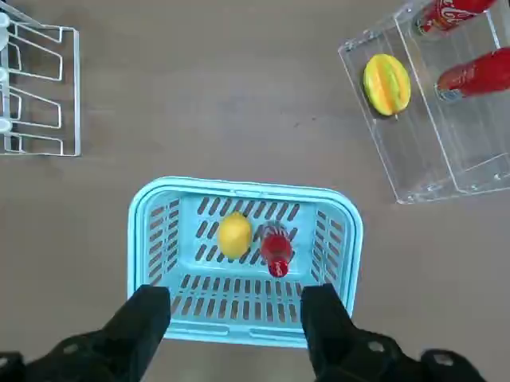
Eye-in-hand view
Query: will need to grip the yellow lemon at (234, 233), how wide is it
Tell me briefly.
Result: About 6.0 cm.
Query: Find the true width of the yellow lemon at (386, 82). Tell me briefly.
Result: Approximately 7.6 cm.
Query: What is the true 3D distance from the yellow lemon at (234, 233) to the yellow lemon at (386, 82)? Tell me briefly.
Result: About 36.1 cm.
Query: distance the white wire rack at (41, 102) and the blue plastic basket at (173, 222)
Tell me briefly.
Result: Best guess: 33.6 cm.
